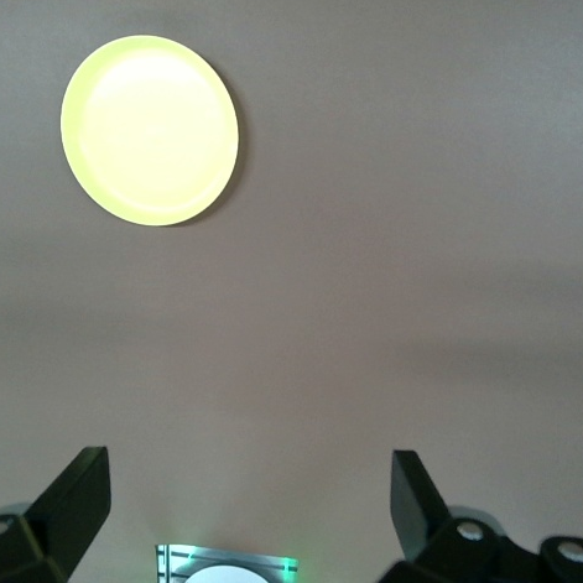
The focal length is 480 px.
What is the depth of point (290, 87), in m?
0.477
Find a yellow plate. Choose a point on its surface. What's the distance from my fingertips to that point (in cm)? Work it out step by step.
Where the fingertips would meet: at (256, 462), depth ≈ 16.4 cm
Yellow plate: at (149, 112), depth ≈ 49.2 cm
Forward = object depth - fingertip depth = 49.2 - 16.4 = 32.8 cm
Right of the fingertips ≈ -13.2 cm
Down from the fingertips ≈ -24.1 cm
Straight-line distance = sqrt(forward^2 + right^2 + down^2) = sqrt(32.8^2 + (-13.2)^2 + (-24.1)^2) = 42.8 cm
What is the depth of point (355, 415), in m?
0.573
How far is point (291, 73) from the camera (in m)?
0.473
